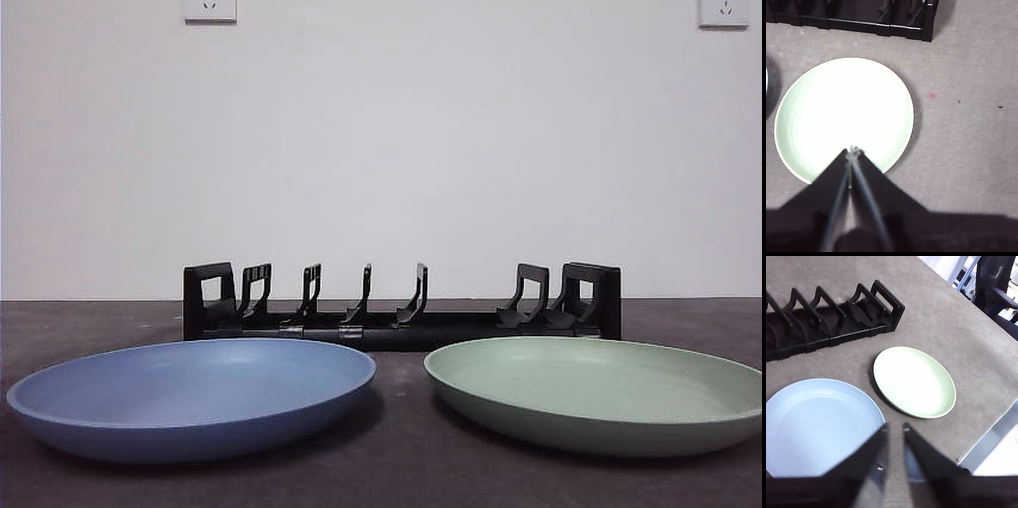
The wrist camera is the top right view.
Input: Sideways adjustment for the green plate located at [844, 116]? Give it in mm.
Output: left by 14 millimeters
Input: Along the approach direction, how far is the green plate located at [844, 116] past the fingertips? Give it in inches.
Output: 11.0 inches
